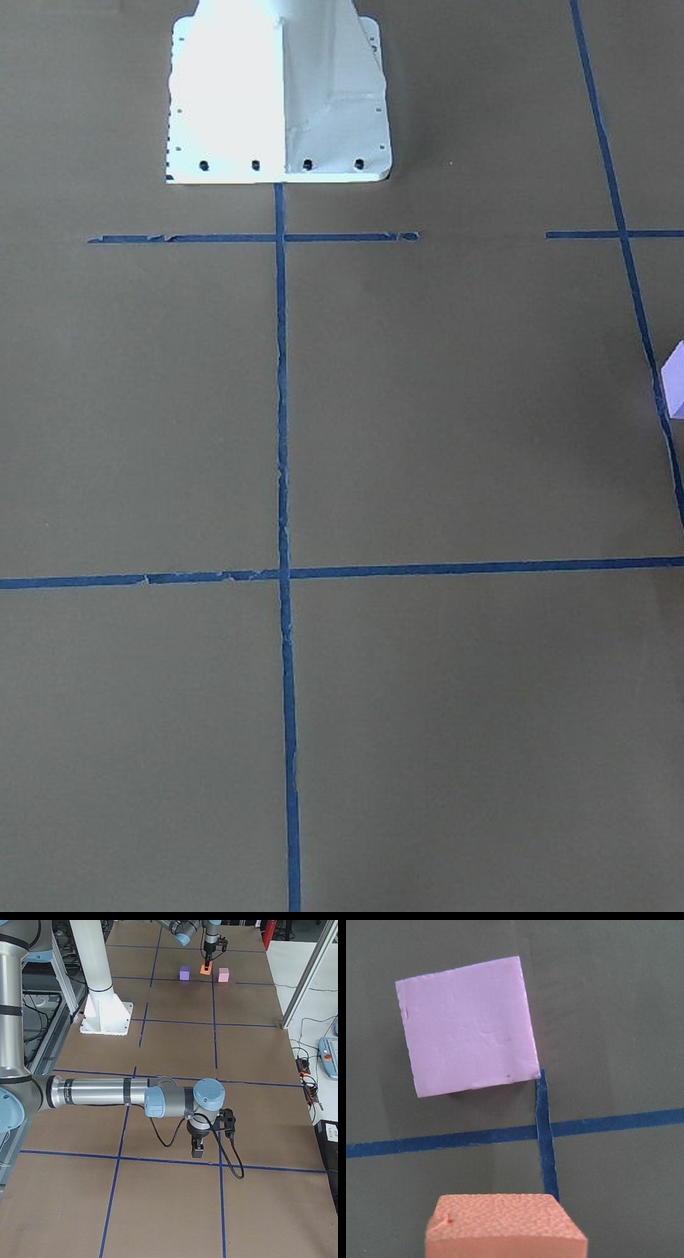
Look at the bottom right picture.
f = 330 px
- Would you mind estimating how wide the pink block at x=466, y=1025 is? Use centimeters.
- 6.2 centimeters
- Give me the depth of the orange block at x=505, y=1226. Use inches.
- 3.9 inches
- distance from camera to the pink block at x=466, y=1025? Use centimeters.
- 15.9 centimeters
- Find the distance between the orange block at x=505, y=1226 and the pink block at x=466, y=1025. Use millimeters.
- 95 millimeters
